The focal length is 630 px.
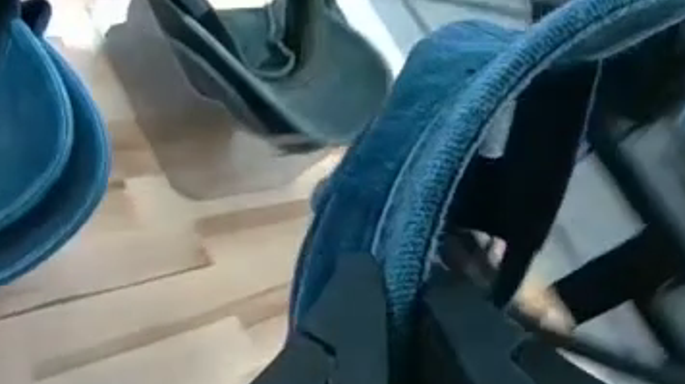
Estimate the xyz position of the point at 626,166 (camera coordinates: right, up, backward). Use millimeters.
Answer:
(408, 37, -894)

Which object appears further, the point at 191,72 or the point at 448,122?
the point at 191,72

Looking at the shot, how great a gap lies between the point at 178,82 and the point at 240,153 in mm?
112

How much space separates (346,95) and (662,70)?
261 millimetres

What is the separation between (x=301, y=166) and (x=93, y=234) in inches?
9.17

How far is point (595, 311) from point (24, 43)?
33.50 inches

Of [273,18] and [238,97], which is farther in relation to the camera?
[273,18]

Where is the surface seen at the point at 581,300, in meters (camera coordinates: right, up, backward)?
(0.366, -0.165, -0.957)

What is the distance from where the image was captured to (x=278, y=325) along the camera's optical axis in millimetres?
503

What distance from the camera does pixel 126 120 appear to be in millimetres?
520

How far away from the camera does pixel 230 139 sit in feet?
1.906

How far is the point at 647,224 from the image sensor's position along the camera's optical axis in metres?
0.892

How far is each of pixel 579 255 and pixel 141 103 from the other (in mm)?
723

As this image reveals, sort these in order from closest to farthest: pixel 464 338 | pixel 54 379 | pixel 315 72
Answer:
pixel 464 338 → pixel 54 379 → pixel 315 72

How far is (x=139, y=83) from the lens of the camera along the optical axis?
541mm

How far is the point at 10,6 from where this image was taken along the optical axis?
0.370 meters

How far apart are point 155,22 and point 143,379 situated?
266 mm

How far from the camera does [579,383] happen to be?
65 millimetres

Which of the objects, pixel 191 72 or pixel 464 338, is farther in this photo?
pixel 191 72

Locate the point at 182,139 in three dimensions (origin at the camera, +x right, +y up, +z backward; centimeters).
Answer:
(-14.0, 4.6, -54.6)

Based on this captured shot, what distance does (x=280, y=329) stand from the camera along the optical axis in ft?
1.648

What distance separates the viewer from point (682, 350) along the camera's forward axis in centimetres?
83.4

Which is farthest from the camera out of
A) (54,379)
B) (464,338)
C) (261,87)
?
(261,87)
